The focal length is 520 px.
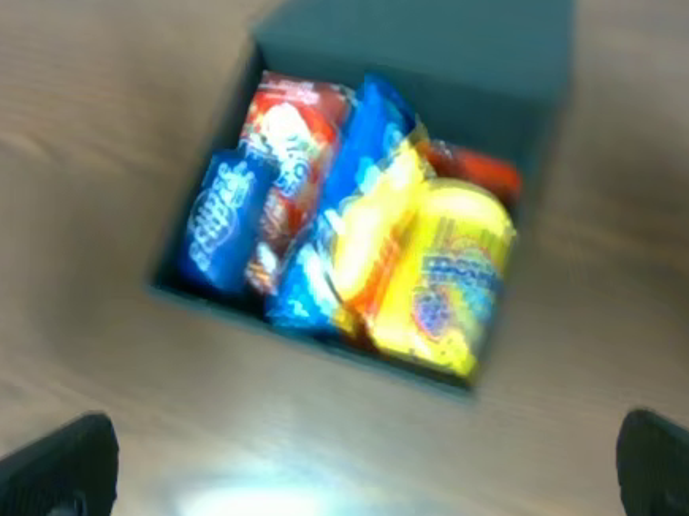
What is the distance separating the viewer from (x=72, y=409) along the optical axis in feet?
1.196

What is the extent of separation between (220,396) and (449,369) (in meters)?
0.172

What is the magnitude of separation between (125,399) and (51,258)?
130mm

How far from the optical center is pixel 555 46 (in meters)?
0.398

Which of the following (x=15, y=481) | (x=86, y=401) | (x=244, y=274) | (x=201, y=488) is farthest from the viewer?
(x=86, y=401)

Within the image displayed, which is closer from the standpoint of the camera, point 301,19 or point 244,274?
point 244,274

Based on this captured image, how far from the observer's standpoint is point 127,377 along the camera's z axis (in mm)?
366

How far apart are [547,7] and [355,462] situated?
1.234 feet

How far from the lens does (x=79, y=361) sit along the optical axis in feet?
1.228

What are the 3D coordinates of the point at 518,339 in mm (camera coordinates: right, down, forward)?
(116, 54, 337)

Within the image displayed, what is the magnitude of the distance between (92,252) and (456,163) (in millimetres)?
282

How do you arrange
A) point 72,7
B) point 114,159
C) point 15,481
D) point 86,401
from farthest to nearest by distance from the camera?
point 72,7 > point 114,159 > point 86,401 > point 15,481

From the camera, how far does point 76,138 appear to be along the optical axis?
43.3 cm

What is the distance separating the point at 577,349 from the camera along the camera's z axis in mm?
330

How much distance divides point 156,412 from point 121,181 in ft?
0.605

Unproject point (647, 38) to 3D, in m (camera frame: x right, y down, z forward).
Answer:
(0.235, -0.170, 0.391)

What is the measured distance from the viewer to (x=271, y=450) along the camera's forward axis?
33.8cm

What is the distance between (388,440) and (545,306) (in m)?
0.137

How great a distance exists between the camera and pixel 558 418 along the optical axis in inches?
12.58

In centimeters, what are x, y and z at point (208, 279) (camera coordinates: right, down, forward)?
(-7.9, 1.3, 30.2)

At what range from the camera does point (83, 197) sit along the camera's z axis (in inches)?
16.36

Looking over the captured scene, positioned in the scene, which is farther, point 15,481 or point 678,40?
point 678,40

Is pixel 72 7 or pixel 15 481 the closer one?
pixel 15 481
